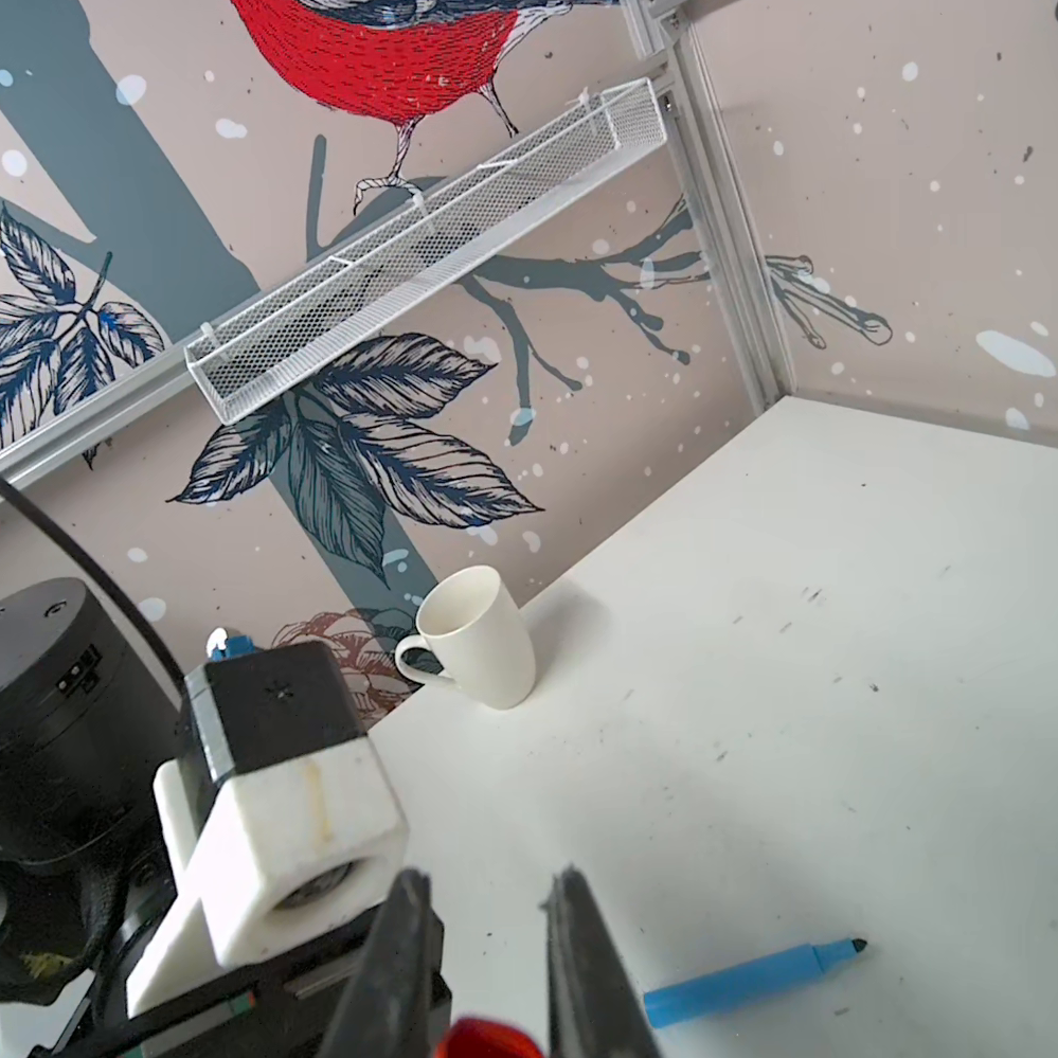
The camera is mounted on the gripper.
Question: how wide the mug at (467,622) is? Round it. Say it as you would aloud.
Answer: eleven centimetres

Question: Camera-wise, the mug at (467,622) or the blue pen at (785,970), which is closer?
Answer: the blue pen

